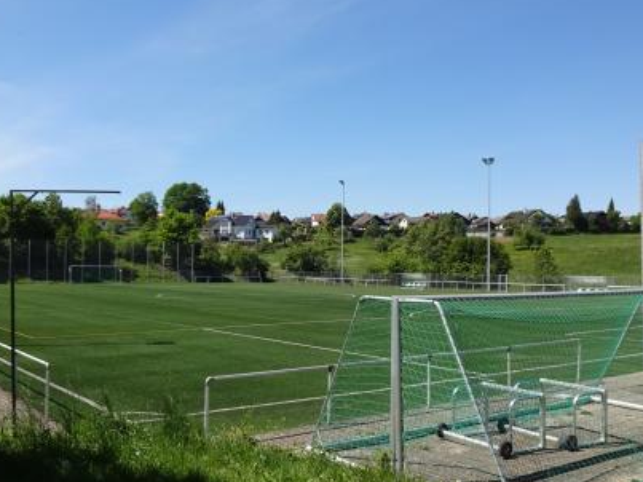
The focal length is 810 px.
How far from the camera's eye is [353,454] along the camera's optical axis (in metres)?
9.32

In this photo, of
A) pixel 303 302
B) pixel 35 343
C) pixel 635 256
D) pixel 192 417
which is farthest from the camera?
pixel 635 256

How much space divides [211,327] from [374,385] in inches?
579

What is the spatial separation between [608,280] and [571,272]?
23021 mm

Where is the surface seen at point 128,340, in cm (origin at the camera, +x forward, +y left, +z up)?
(2502, 602, -311)

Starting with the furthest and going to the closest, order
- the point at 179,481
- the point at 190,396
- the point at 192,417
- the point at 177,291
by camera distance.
1. the point at 177,291
2. the point at 190,396
3. the point at 192,417
4. the point at 179,481

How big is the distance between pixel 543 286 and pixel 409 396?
46746 millimetres

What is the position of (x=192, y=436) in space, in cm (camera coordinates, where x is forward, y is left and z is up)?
(815, 131, -198)

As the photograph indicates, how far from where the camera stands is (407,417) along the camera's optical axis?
10599 mm

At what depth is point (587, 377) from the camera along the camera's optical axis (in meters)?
14.4

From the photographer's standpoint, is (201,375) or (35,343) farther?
(35,343)

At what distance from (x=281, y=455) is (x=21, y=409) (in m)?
7.17

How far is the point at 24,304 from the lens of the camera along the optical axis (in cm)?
4219

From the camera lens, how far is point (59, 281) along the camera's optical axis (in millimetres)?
76539

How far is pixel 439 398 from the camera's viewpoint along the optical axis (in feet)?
41.3

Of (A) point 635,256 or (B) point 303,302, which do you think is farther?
(A) point 635,256

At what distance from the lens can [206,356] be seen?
21.4 metres

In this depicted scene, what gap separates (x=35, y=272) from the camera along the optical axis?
78282 mm

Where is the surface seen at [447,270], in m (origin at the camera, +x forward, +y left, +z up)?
(73.85, -11.50, -2.69)

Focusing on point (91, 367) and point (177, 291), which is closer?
point (91, 367)

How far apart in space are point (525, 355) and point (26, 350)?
1345 centimetres

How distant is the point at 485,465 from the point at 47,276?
74.7 metres

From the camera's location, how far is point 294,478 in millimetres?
6416
